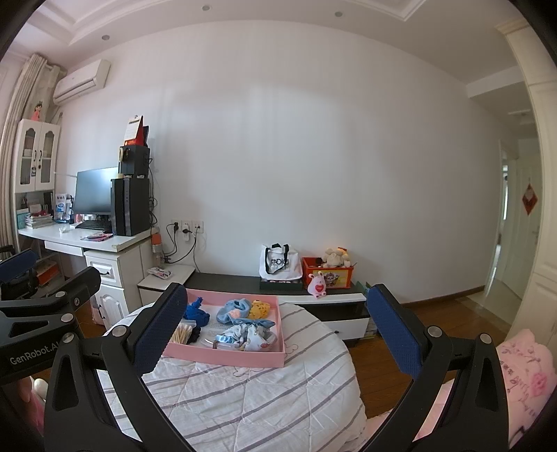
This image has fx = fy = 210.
Work out how far point (355, 96) is from the camera's viewpoint. Measure in centimetres. 140
Point (222, 67) — depth (centimetres)? 133
Along the viewing direction, how far away is point (137, 168) (centimetres)? 123
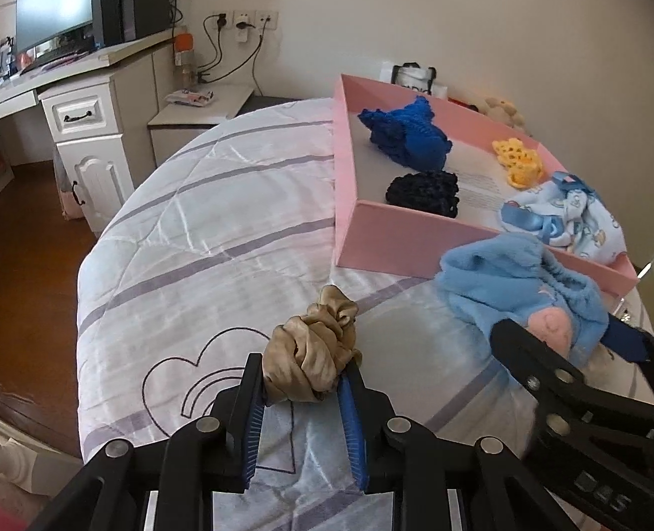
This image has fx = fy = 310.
Work out how far point (347, 288) is from the camera's viewpoint. Measure in centimetres. 19
Point (245, 327) — depth (centimetres)? 16
Along the viewing direction, how far away is point (554, 139) (centimetres)? 129
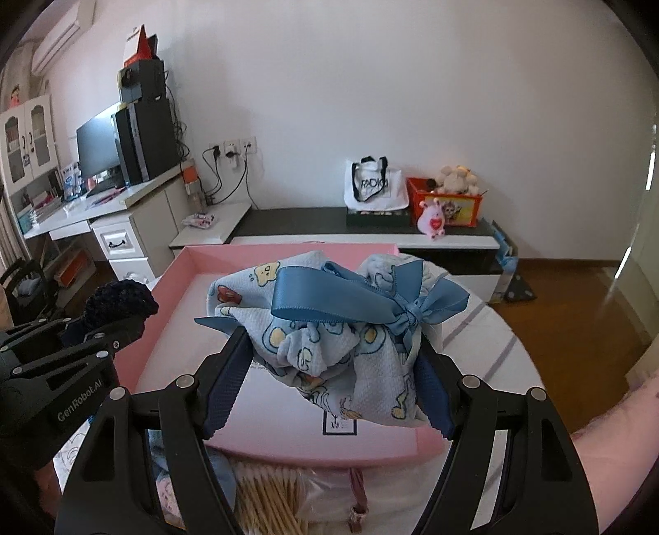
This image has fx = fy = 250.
Work out how far point (526, 324) is from the camera's viewpoint. Measure in centimetres. 110
Point (190, 365) — depth (centimetres)? 22
Along the viewing direction, how far away is point (367, 379) (centimetres)? 9
